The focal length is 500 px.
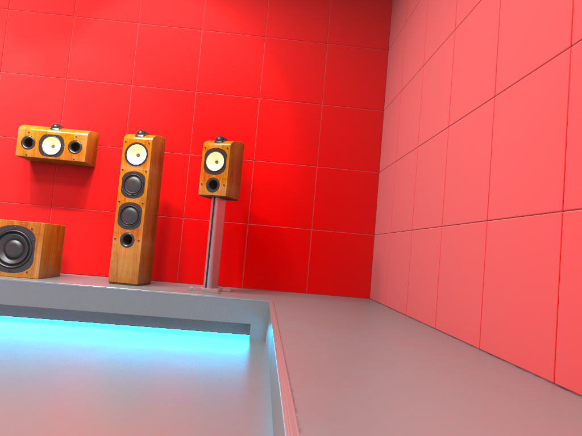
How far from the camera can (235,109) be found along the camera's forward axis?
13.0 ft

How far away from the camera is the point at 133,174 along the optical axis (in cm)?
337

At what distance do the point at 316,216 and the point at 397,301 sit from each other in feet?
3.52

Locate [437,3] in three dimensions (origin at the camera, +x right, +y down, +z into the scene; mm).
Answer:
(836, -1230, 2881)

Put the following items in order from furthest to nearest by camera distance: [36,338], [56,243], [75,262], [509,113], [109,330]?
[75,262] > [56,243] > [109,330] > [36,338] > [509,113]

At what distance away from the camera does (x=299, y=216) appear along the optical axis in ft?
12.9

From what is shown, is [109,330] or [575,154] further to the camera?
[109,330]

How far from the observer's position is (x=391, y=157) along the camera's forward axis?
3631 mm

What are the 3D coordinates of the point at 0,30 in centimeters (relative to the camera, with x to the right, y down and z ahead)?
(-225, -146, 390)

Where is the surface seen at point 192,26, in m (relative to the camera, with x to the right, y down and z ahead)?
(-0.78, -1.51, 3.99)

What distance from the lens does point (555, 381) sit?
1.44 m

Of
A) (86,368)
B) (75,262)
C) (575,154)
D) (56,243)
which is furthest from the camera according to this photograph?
(75,262)

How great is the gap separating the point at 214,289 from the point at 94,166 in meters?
1.44

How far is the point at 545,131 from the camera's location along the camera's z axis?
5.30ft

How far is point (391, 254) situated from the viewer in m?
3.40

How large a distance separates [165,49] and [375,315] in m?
2.64

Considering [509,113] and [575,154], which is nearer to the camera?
[575,154]

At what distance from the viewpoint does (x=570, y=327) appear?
1394mm

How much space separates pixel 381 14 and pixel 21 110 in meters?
2.93

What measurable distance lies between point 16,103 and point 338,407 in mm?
3814

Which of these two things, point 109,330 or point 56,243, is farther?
point 56,243

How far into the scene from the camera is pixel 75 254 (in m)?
3.83

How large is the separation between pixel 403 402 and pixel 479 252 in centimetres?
106
